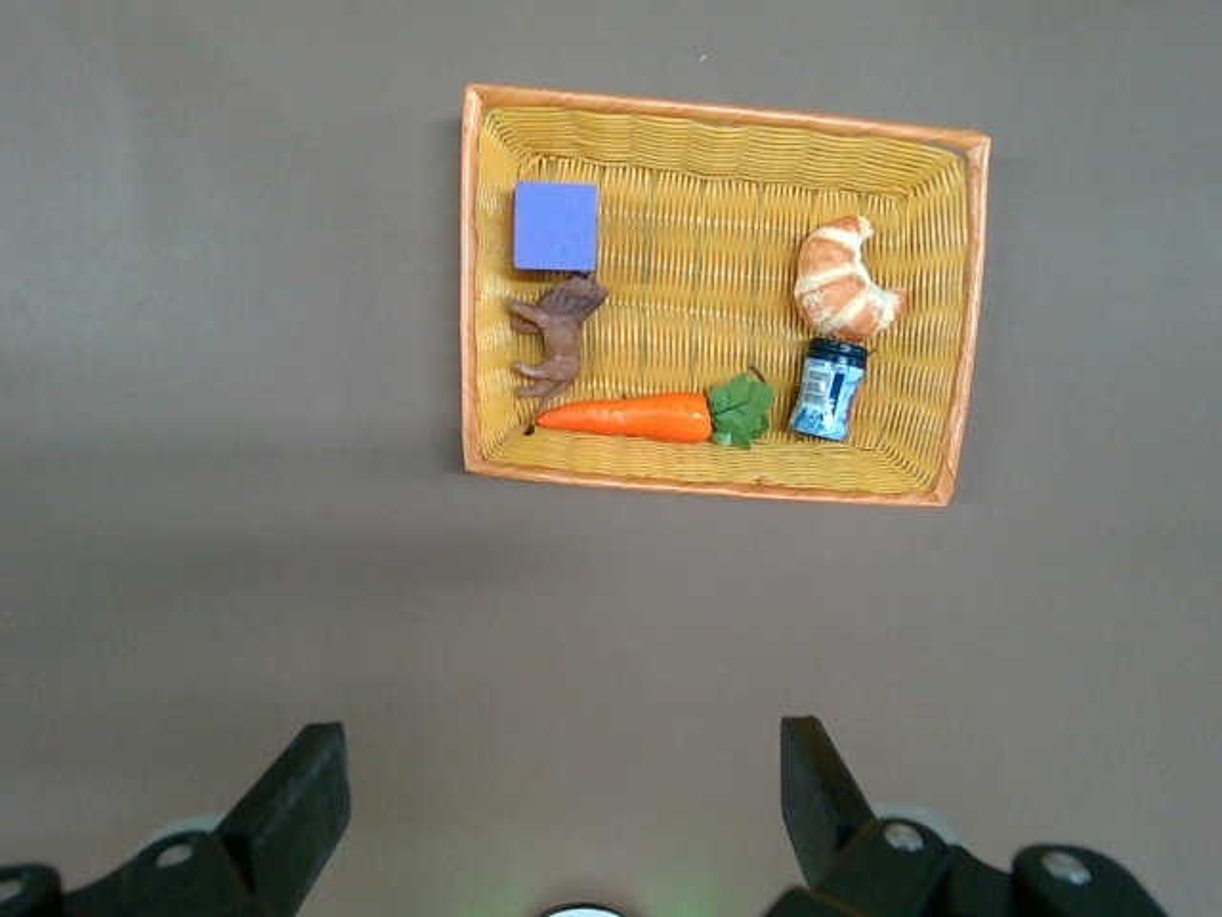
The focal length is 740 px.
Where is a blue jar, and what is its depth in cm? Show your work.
Pixel: (833, 367)
Edges: (817, 437), (840, 342)
Size in the image = √((840 - 817)² + (437 - 342)²) = 98 px
True size ≈ 7.8 cm
Distance from the camera = focal length × true size / size in the image = 740 × 7.8 / 98 = 58.9 cm
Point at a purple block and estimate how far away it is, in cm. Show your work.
Pixel: (554, 211)
Edges: (555, 182), (555, 270)
Size in the image = 270 - 182 = 88 px
True size ≈ 6.3 cm
Distance from the camera = focal length × true size / size in the image = 740 × 6.3 / 88 = 53.0 cm
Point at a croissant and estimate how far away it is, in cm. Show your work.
Pixel: (842, 304)
Edges: (817, 230), (868, 335)
Size in the image = √((868 - 817)² + (335 - 230)²) = 117 px
True size ≈ 9.2 cm
Distance from the camera = focal length × true size / size in the image = 740 × 9.2 / 117 = 58.2 cm
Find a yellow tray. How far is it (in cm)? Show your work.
Pixel: (715, 191)
Edges: (463, 278), (976, 324)
Size in the image = √((976 - 463)² + (324 - 278)²) = 515 px
True size ≈ 39.6 cm
Distance from the camera = focal length × true size / size in the image = 740 × 39.6 / 515 = 56.9 cm
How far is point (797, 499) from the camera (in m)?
0.65
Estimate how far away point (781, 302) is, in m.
0.62
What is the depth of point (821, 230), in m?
0.58
